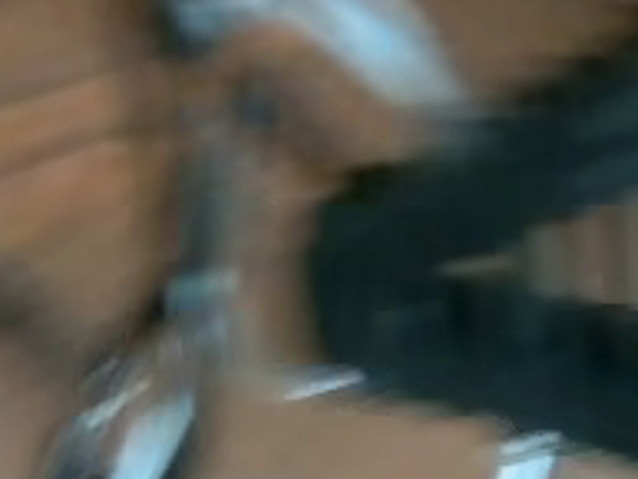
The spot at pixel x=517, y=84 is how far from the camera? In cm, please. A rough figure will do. 36
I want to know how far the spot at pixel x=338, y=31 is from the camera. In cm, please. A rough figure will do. 32
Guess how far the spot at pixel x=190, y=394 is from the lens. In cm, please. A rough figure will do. 27
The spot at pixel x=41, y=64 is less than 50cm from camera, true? Yep.
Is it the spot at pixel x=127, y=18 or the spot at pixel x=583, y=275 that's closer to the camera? spot at pixel x=583, y=275
